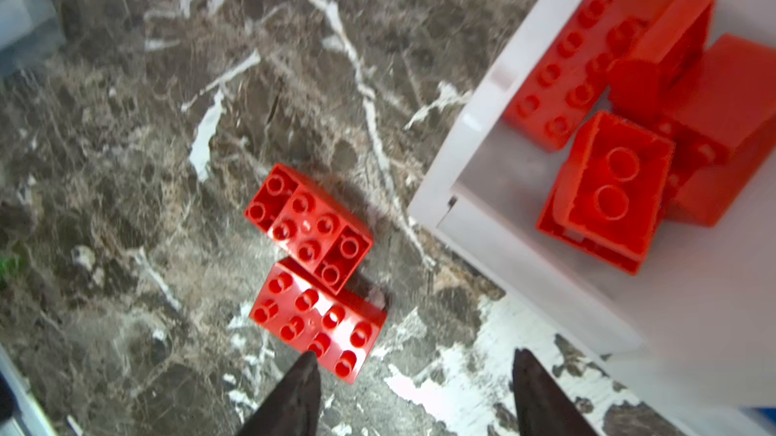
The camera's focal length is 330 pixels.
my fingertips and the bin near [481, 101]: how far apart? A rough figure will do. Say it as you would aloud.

Eight centimetres

